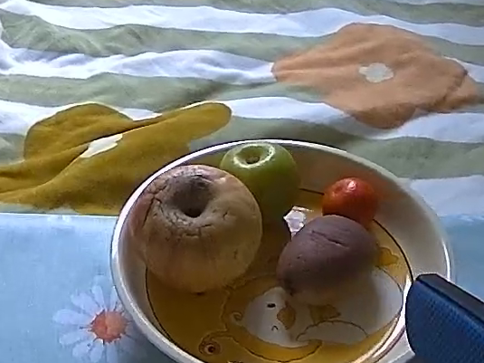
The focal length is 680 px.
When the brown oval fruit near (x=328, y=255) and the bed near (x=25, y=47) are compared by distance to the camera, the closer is the brown oval fruit.
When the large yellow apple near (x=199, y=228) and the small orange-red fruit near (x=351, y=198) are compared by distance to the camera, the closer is the large yellow apple.
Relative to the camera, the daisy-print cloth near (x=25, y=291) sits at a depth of 0.40 meters.
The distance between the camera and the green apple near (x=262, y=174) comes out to 0.41 meters.
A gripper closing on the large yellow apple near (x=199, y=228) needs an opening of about 0.06 meters.
